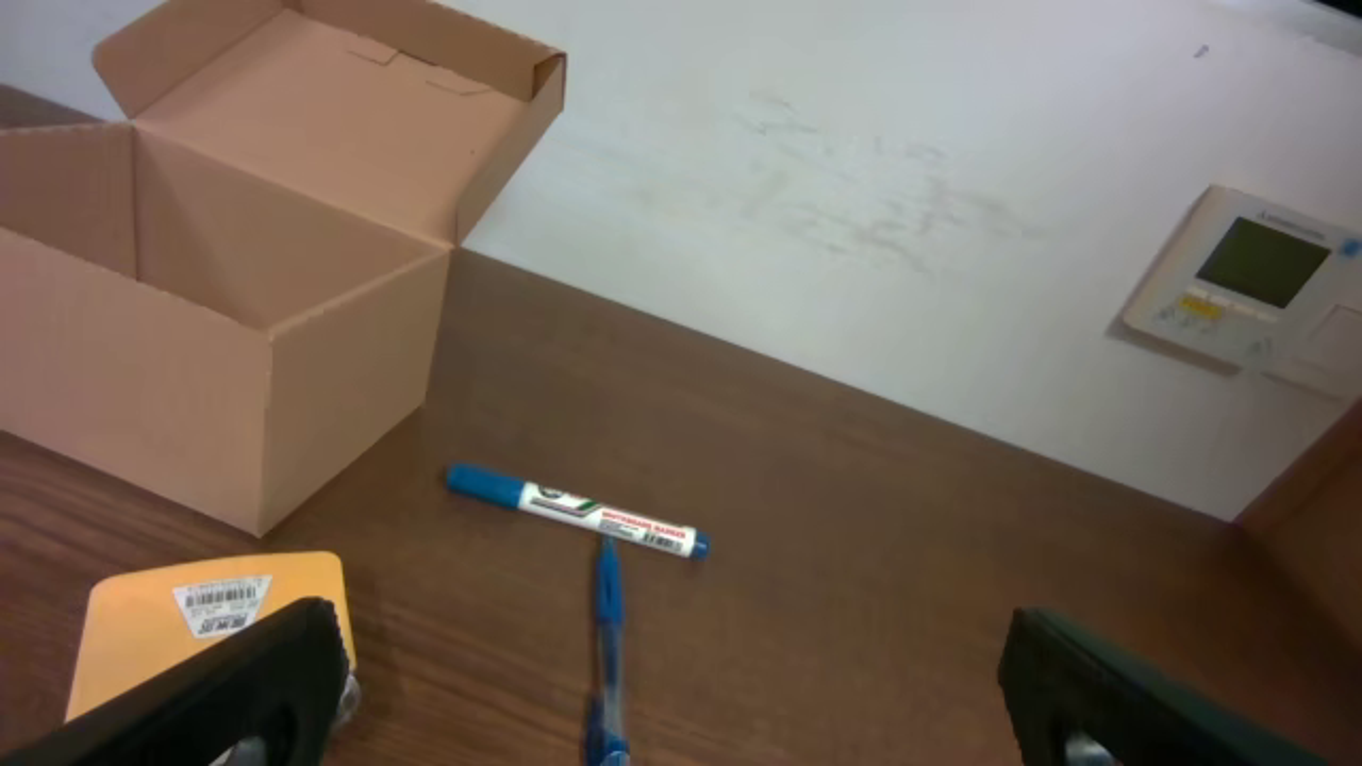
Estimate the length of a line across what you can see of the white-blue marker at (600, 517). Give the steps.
Real size ≈ 13.9 cm
Endpoints: (447, 474), (707, 548)
Size in pixels = sqrt((707 - 447)^2 + (548 - 474)^2) = 270 px
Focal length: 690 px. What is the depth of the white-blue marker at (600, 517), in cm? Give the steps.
Distance from the camera = focal length * real size / size in pixels = 690 * 13.9 / 270 = 35.5 cm
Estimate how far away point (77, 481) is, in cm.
28.7
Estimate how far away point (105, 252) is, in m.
0.38
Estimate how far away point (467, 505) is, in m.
0.35
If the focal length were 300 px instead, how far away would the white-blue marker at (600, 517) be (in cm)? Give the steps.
Distance from the camera = focal length * real size / size in pixels = 300 * 13.9 / 270 = 15.4 cm
